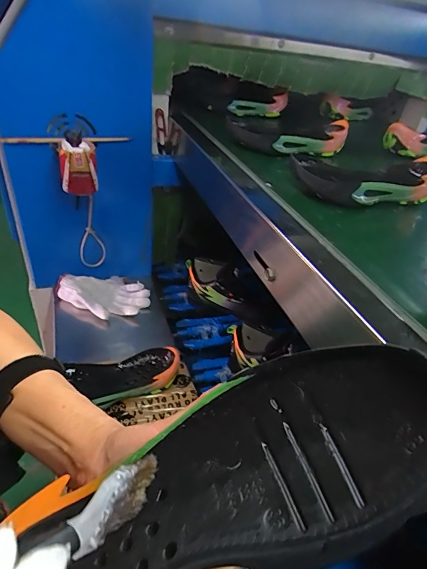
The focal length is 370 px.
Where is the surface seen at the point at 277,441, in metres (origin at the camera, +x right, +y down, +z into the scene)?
(0.035, 0.087, 0.200)

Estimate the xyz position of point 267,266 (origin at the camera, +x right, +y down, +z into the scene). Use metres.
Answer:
(0.066, -0.022, 0.455)

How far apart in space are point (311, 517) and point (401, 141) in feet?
2.566

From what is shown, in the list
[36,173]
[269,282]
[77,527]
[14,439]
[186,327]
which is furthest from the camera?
[186,327]

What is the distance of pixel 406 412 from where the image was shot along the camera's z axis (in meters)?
0.163

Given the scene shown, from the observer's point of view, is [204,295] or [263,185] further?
[204,295]

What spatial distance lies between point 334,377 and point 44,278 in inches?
32.85

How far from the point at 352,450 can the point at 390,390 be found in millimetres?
35

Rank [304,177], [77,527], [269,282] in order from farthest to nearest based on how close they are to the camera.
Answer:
[304,177] > [269,282] > [77,527]

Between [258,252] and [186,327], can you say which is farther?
[186,327]

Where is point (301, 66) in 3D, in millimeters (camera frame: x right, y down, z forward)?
(193, -473, 831)

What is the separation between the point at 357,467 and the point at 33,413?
230 millimetres

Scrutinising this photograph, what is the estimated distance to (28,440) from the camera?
0.276m

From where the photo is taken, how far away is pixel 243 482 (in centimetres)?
19.3

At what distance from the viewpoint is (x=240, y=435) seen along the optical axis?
210mm

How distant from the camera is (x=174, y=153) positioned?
33.59 inches

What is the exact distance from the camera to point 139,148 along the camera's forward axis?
0.822 meters

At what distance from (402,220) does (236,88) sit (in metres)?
0.532

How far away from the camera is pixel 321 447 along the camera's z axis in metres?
0.185

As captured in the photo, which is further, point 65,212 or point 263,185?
point 65,212

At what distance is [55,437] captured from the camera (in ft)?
0.873

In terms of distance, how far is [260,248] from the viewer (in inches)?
18.83

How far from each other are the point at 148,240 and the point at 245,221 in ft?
1.566
